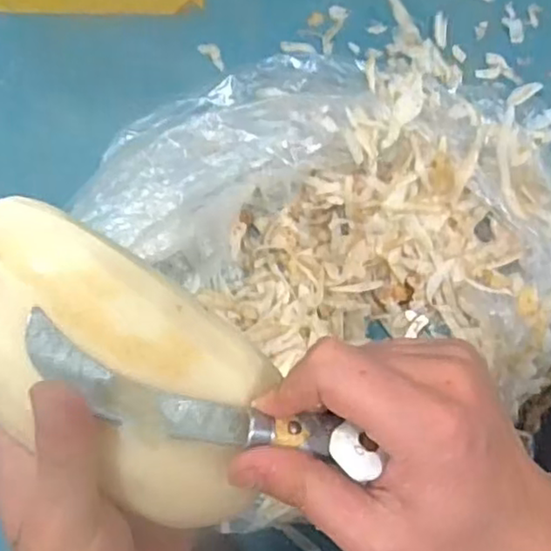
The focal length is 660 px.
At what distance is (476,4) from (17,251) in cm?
75.3

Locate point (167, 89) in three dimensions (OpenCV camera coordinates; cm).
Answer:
(-12.7, -22.4, 84.5)

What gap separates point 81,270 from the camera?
26.4 centimetres

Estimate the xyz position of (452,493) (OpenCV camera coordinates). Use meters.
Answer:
(0.065, 0.080, 0.228)

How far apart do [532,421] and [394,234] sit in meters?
0.26

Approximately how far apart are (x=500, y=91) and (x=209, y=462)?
690 millimetres

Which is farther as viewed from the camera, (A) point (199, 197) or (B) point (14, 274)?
(A) point (199, 197)

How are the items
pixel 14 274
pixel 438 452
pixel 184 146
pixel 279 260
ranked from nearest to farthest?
pixel 438 452
pixel 14 274
pixel 184 146
pixel 279 260

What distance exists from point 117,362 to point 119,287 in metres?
0.03

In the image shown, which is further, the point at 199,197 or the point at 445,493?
the point at 199,197

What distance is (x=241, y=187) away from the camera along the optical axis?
2.318ft

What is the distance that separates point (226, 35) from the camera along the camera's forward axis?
844 millimetres

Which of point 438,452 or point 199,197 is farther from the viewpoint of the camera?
point 199,197

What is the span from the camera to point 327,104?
699 millimetres

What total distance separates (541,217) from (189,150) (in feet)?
1.22

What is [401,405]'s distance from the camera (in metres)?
0.23

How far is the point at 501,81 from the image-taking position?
2.665 ft

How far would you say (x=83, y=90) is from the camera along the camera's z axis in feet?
2.83

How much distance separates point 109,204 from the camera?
66.8 cm

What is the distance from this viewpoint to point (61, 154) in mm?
851

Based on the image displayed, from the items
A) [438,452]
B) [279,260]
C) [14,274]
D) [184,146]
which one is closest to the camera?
[438,452]

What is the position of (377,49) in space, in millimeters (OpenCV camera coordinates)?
(130, -276, 830)

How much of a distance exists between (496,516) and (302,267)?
538 millimetres
